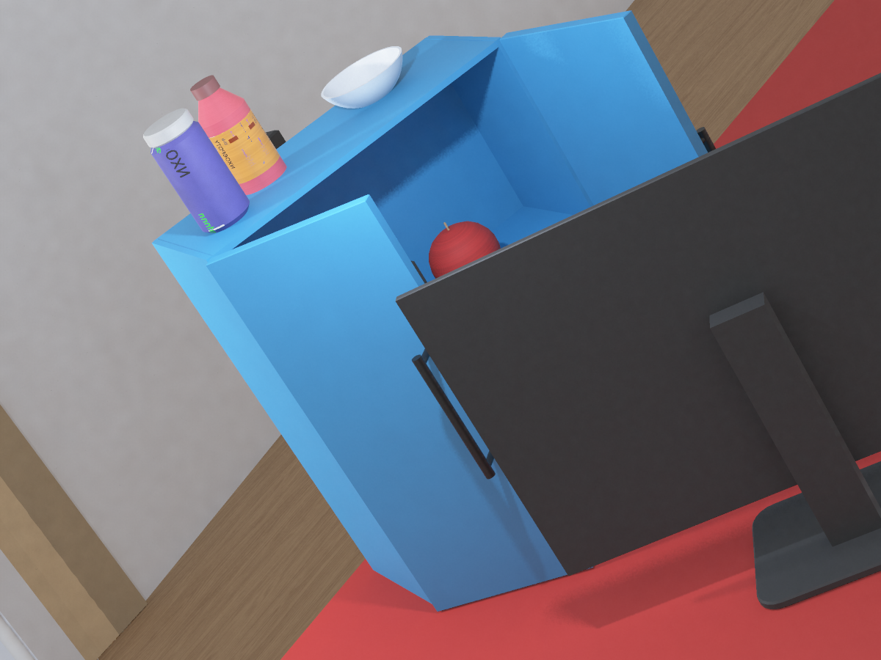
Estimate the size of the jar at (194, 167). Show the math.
Physical size: about 13.3 cm
Edge pixels: (161, 118), (232, 224)
Apparent size = sqrt((232 - 161)^2 + (224 - 118)^2) = 128 px
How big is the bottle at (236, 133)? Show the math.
Physical size: about 13.3 cm
Edge pixels: (201, 80), (269, 184)
Apparent size = sqrt((269 - 201)^2 + (184 - 80)^2) = 124 px
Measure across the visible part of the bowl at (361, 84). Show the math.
Physical size: about 9.1 cm
Edge pixels: (332, 103), (401, 59)
Apparent size = sqrt((401 - 332)^2 + (103 - 59)^2) = 82 px
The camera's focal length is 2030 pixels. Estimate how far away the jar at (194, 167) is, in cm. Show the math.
Depth = focal length * physical size / apparent size = 2030 * 13.3 / 128 = 210.9 cm
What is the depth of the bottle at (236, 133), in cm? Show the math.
Depth = focal length * physical size / apparent size = 2030 * 13.3 / 124 = 217.7 cm
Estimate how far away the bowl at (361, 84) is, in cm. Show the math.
Depth = focal length * physical size / apparent size = 2030 * 9.1 / 82 = 225.3 cm
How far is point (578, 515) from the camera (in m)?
2.01
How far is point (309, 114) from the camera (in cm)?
569.1
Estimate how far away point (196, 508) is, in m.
5.17
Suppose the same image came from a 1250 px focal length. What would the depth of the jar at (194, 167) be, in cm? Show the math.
Depth = focal length * physical size / apparent size = 1250 * 13.3 / 128 = 129.9 cm
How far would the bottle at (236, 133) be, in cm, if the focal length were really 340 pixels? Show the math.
Depth = focal length * physical size / apparent size = 340 * 13.3 / 124 = 36.5 cm
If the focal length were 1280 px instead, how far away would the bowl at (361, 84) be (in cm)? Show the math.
Depth = focal length * physical size / apparent size = 1280 * 9.1 / 82 = 142.0 cm
